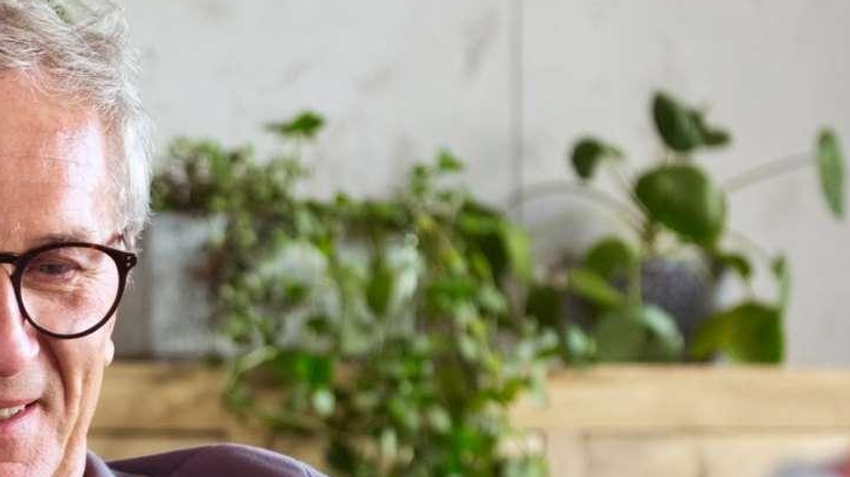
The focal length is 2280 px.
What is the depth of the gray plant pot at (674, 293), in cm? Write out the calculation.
Opposite edges: (645, 260), (708, 318)
Physical span ≈ 13.6 cm
Span in the image = √((708 - 645)² + (318 - 260)²) = 86 px
Distance from the camera = focal length · physical span / span in the image = 2280 · 13.6 / 86 = 360.6 cm
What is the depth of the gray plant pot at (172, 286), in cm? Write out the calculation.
Opposite edges: (168, 212), (168, 361)
Physical span ≈ 21.0 cm
Span in the image = 361 - 212 = 149 px
Distance from the camera = focal length · physical span / span in the image = 2280 · 21.0 / 149 = 321.3 cm
